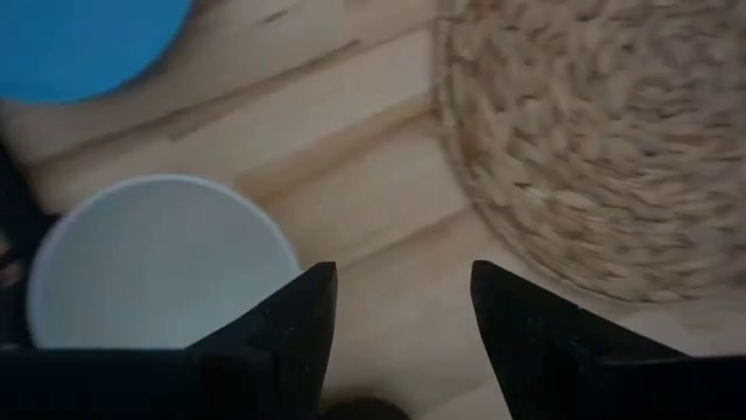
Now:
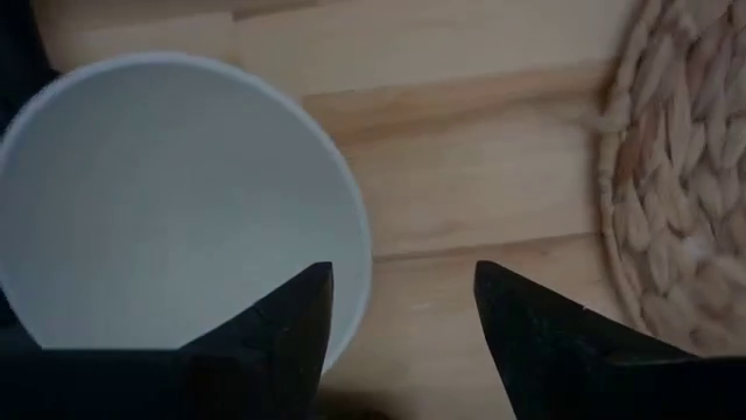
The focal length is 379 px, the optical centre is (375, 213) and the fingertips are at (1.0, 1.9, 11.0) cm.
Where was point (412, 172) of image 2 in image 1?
[325, 205]
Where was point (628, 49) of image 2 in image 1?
[438, 79]
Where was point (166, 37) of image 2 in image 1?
[127, 167]
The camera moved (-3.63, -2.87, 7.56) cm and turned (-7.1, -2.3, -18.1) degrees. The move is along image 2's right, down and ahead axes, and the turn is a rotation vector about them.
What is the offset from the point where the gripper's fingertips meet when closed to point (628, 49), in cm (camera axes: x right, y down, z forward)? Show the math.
Match in image 1: (438, 79)
Lens distortion: small
With the camera's turn undone = (438, 79) rotated by (7.1, 2.3, 18.1) degrees = (506, 54)
Parallax in x = 506 - 628 = -122 px
Pixels from centre = 506 - 375 = 131 px
Depth = (focal length * move right - pixels from centre * move ahead) / parallax = (379 * (-3.63) - 131 * 7.56) / (-122) = (-1375.77 - 990.36) / (-122) = -2366.13 / (-122) = 19.4 cm
Right of the camera: about 13.2 cm
Down from the camera: about -8.5 cm
Offset = (right, down, depth) - fingertips = (13.2, -8.5, 19.4) - (1.0, 1.9, 11.0) = (12.2, -10.4, 8.4) cm
Would the fingertips close on that exact spot? no
